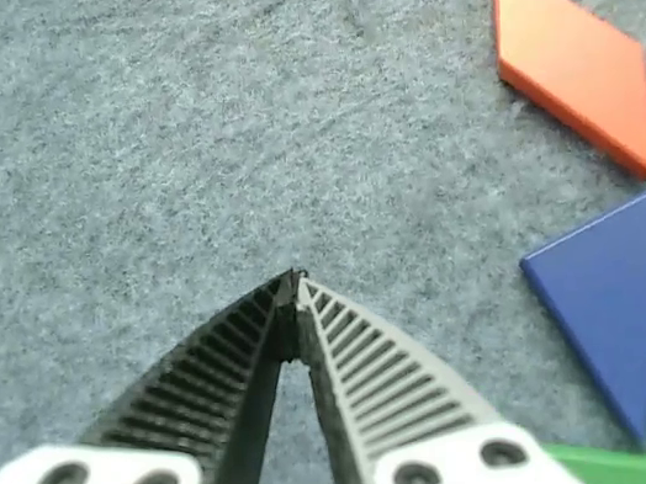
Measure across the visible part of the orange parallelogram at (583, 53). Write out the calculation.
Physical size ≈ 2.6 cm
Edges: (544, 108), (606, 22)
Size in the image = √((606 - 544)² + (108 - 22)²) = 106 px
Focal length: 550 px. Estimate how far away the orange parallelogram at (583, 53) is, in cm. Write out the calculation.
Depth = focal length × physical size / size in the image = 550 × 2.6 / 106 = 13.5 cm
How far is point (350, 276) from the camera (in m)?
0.154
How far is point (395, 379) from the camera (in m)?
0.090
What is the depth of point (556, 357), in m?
0.137
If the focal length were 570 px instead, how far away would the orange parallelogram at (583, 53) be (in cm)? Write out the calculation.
Depth = focal length × physical size / size in the image = 570 × 2.6 / 106 = 14.0 cm
